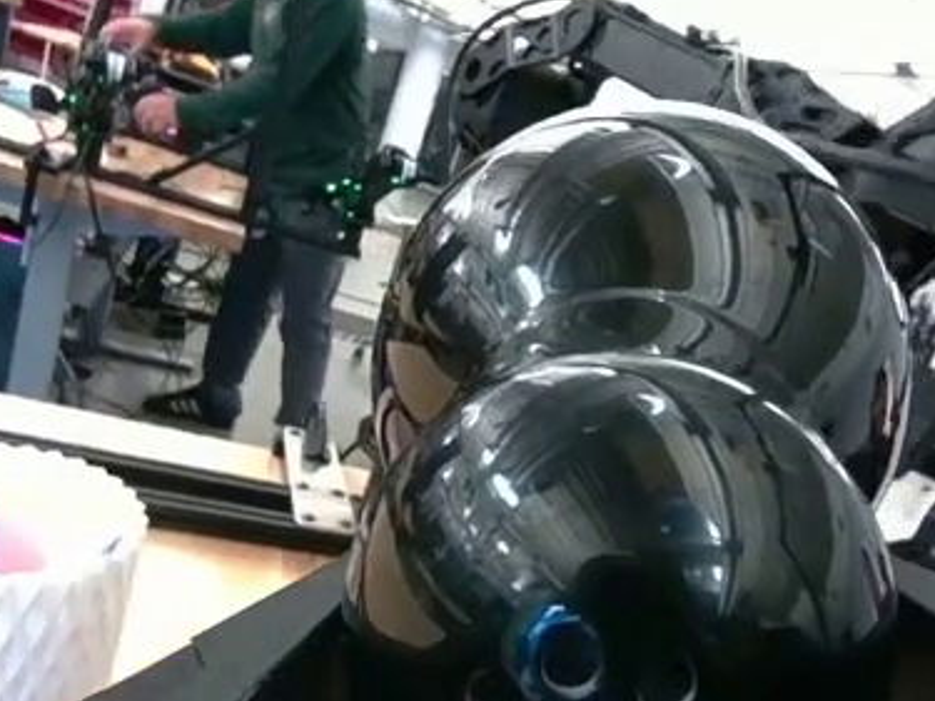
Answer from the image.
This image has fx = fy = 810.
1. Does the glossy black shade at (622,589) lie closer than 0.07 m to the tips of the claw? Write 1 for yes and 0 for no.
1
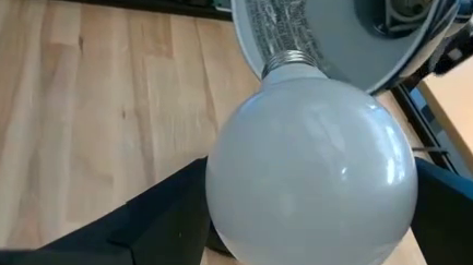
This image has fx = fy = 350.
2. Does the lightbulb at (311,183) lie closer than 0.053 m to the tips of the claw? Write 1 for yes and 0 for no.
1
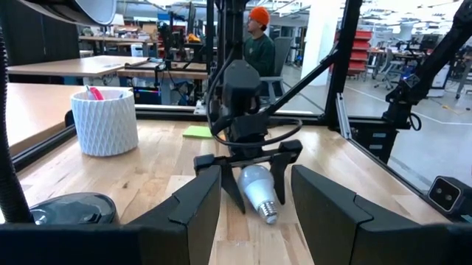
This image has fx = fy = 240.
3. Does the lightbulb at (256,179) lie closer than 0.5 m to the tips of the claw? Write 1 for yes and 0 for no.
1
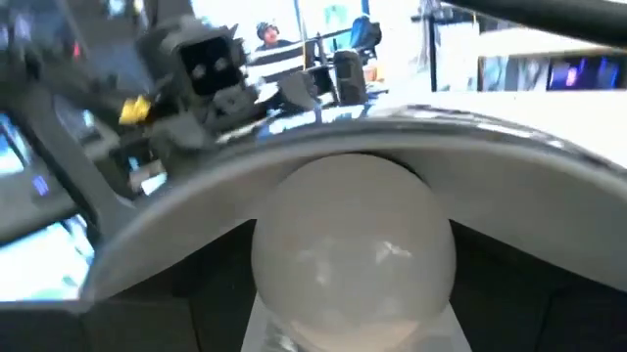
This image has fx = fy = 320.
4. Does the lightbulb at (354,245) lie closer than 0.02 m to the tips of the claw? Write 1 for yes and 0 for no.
0
